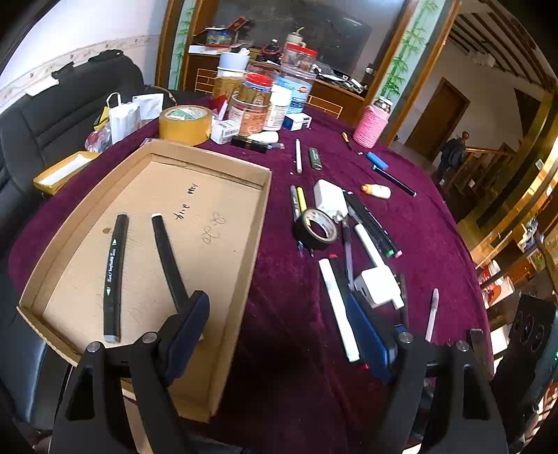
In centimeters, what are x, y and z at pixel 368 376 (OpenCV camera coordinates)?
(10.1, 15.8, 18.5)

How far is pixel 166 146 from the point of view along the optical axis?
0.926 feet

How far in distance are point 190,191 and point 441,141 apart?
18.121 ft

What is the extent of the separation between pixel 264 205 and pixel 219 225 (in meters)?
0.060

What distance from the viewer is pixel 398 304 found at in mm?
251

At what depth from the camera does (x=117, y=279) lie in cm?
15.9

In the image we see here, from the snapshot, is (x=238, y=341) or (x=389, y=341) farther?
(x=238, y=341)

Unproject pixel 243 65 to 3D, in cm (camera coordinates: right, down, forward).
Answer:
(-8.5, -41.5, 39.8)

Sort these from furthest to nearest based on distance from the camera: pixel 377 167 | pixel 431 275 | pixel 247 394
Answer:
pixel 377 167 > pixel 431 275 > pixel 247 394

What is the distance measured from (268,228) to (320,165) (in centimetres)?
21.5

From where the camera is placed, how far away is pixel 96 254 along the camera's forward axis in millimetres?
173

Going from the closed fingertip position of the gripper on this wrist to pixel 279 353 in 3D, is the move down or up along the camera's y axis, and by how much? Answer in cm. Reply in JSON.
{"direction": "down", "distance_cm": 7.8}

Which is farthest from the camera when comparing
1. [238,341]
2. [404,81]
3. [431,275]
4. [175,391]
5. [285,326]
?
[404,81]

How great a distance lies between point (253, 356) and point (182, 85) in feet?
5.580

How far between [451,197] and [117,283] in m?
3.702

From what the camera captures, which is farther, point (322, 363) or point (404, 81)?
point (404, 81)

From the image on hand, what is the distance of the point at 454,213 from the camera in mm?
2226

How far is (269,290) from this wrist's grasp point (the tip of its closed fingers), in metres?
0.099

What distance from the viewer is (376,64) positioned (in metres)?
0.942

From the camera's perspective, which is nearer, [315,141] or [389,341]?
[389,341]

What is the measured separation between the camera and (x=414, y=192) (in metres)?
0.510

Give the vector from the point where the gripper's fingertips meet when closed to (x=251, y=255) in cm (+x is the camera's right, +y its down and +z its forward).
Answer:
(-2.4, -1.6, 7.2)

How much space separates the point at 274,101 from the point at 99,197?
0.396m

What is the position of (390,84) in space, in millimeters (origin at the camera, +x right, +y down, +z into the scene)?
(750, -1005, 1023)

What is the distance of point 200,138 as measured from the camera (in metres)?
0.361

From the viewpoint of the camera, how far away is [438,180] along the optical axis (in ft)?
8.807

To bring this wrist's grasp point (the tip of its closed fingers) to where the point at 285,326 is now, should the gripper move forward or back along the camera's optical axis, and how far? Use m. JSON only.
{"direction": "forward", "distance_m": 0.073}
